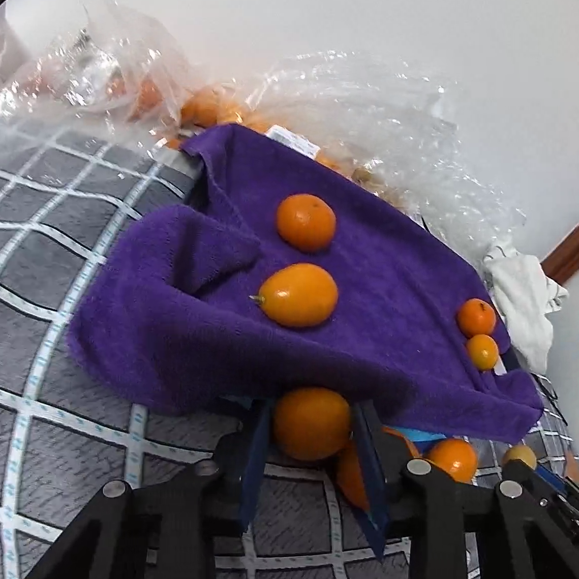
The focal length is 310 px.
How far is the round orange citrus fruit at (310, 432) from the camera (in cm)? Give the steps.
Actual size ≈ 3.0 cm
Edges: (309, 462), (313, 387)
Apparent size = √((313 − 309)² + (462 − 387)²) = 75 px
Depth = focal length × actual size ÷ apparent size = 310 × 3.0 ÷ 75 = 12.4 cm
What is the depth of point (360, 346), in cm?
18.7
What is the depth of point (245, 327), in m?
0.103
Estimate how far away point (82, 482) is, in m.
0.070
